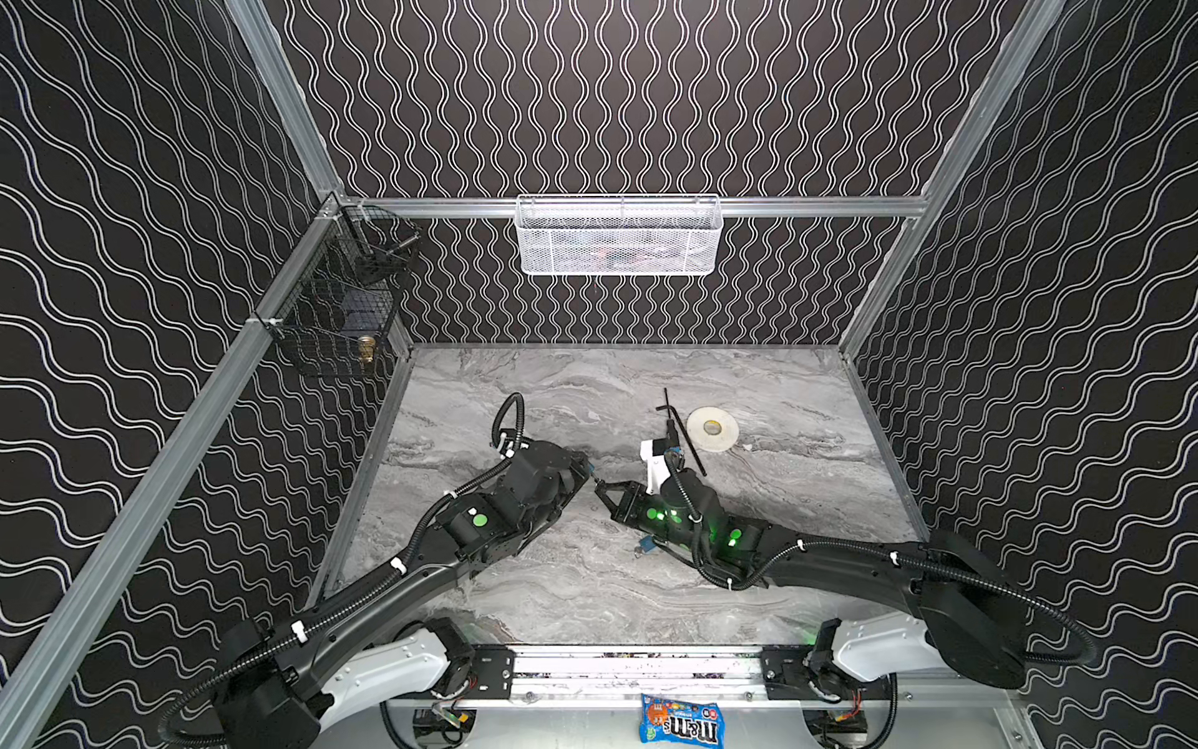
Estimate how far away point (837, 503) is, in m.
0.951
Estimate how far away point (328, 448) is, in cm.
92.7
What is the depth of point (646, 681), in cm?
75.6
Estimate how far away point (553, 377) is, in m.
1.158
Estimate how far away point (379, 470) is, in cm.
99.8
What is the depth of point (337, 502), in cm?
96.9
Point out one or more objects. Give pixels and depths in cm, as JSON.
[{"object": "black wire basket", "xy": [332, 317], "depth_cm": 95.0}, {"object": "brass padlock in basket", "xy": [366, 341], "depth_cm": 82.4}]
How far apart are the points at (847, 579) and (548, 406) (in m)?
0.743
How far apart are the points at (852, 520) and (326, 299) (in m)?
1.141
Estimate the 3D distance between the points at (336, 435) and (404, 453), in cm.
13.7
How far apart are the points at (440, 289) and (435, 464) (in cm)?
42.9
